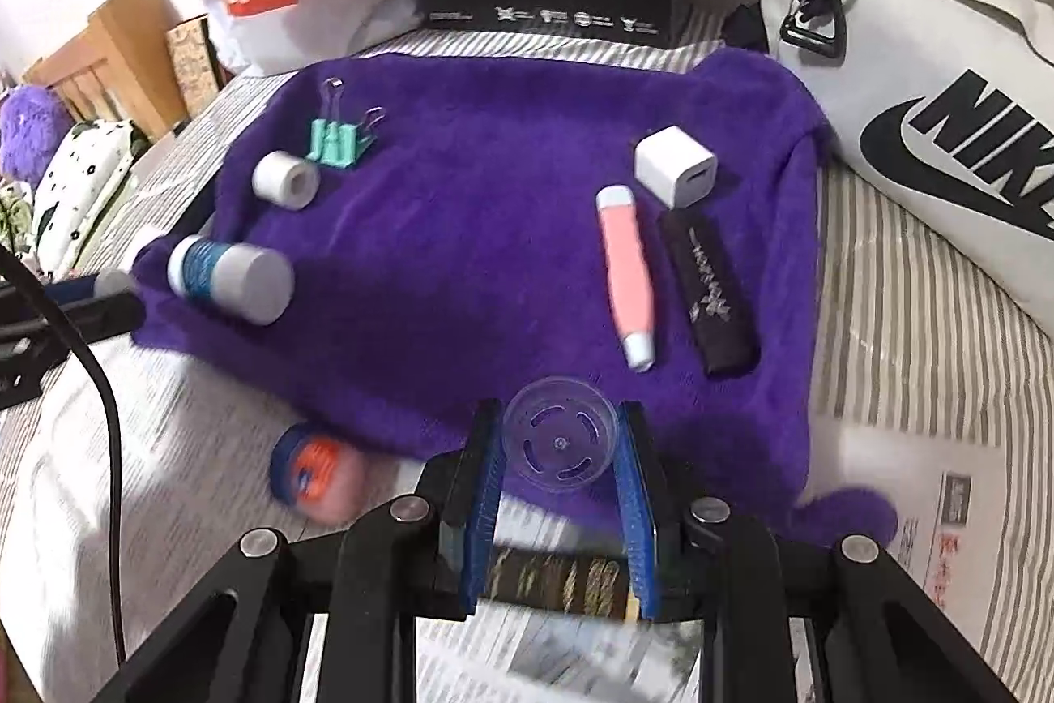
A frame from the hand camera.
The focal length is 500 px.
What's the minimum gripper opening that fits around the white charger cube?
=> about 1.6 inches
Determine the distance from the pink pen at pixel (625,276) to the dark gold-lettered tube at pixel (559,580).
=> about 4.7 inches
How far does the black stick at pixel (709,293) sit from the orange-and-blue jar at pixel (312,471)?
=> about 6.7 inches
